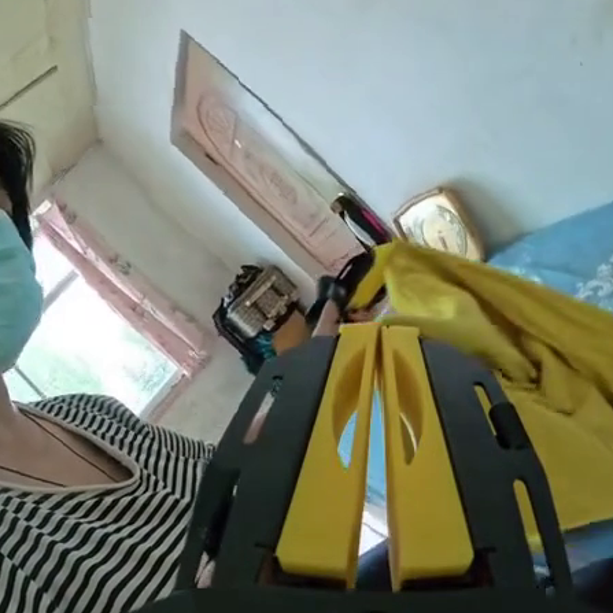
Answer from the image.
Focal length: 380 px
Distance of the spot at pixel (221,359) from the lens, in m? around 3.845m
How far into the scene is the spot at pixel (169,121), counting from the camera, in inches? around 105.6in
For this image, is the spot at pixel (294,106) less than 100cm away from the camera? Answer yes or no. no
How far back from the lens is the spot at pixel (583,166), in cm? around 106.0cm
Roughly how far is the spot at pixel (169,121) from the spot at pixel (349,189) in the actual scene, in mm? around 1618mm
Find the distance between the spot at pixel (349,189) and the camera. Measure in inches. around 80.6in
